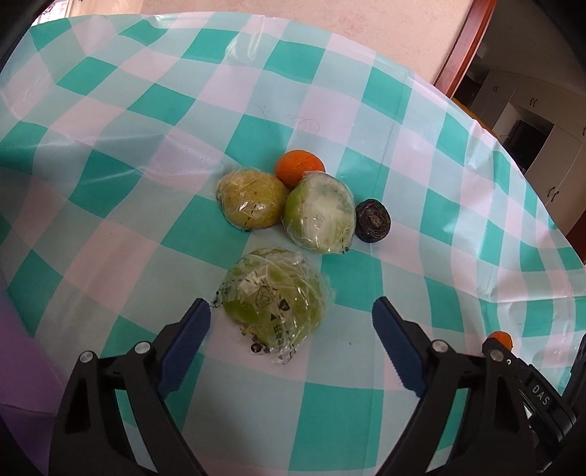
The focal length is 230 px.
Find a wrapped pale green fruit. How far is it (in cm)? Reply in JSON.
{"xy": [320, 212], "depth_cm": 15.5}
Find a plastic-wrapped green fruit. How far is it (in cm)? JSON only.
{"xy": [274, 298], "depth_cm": 10.1}
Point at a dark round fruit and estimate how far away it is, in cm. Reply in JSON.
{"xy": [373, 220], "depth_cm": 19.4}
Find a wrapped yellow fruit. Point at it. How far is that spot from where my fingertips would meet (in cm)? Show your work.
Where the fingertips would meet: at (291, 300), depth ~ 13.1 cm
Wrapped yellow fruit: at (251, 199), depth ~ 15.9 cm
Ahead = object depth - fingertip depth = 15.9 - 13.1 = 2.8 cm
Right of the fingertips ~ -2.9 cm
Down from the fingertips ~ -6.5 cm
Distance = sqrt(ahead**2 + right**2 + down**2) = sqrt(2.8**2 + (-2.9)**2 + (-6.5)**2) = 7.6 cm
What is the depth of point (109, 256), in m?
0.115
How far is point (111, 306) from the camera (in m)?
0.098
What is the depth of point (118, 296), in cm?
10.3
